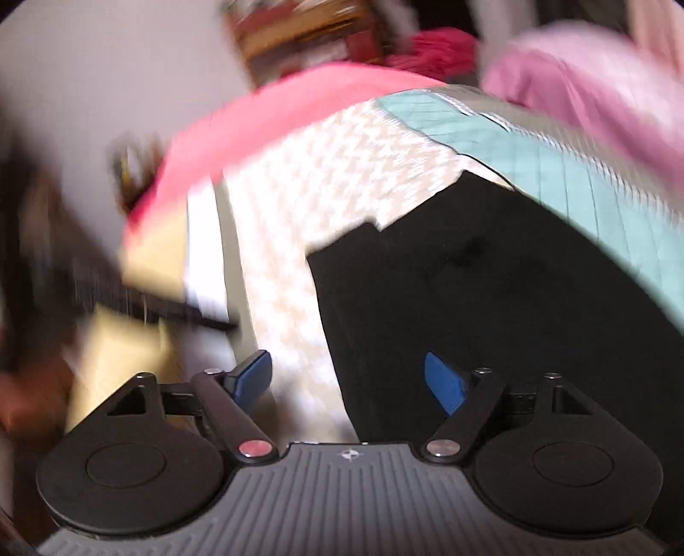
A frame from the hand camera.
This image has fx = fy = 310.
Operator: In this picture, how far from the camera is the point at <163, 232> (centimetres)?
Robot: I'd say 44.9cm.
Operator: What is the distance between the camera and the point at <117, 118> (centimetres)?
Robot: Looks like 135.5cm.
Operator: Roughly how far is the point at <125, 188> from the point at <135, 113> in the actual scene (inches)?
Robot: Estimated: 20.7in.
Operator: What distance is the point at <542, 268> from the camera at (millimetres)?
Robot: Its depth is about 195mm.
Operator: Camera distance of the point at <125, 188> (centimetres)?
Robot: Depth: 131.9cm.
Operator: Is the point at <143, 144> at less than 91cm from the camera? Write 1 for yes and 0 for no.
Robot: 0
